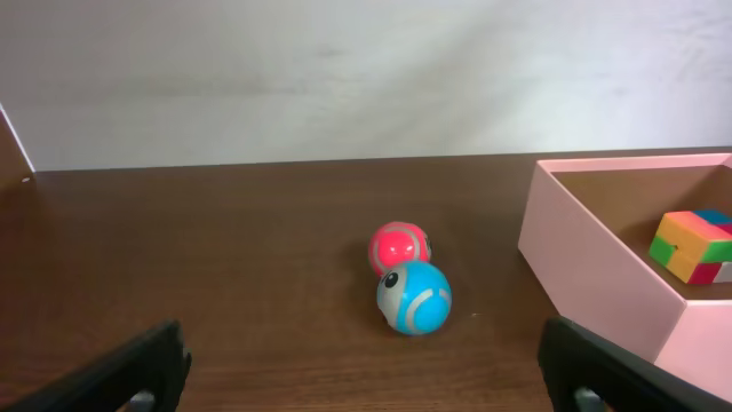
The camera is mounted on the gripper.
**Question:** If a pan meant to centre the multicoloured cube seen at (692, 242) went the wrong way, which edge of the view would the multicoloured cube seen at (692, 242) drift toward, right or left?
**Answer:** right

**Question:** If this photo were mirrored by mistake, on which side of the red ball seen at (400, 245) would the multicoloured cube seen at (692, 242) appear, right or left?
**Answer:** left

